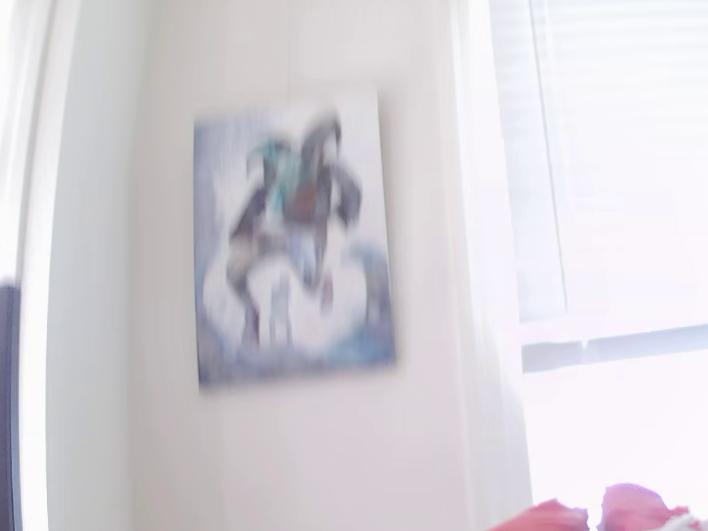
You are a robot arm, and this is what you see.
Tell me if the spot at 268,333 is beyond 4ft from the camera. (yes/no) -> yes
Tell me if the spot at 45,131 is beyond 10ft from the camera. (yes/no) -> no
Tell me if the spot at 253,528 is beyond 2.1ft from the camera. (yes/no) -> yes
Tell me if the spot at 415,248 is beyond 10ft from the camera. (yes/no) -> no
Tell me if the spot at 306,238 is beyond 3.8ft from the camera. (yes/no) -> yes
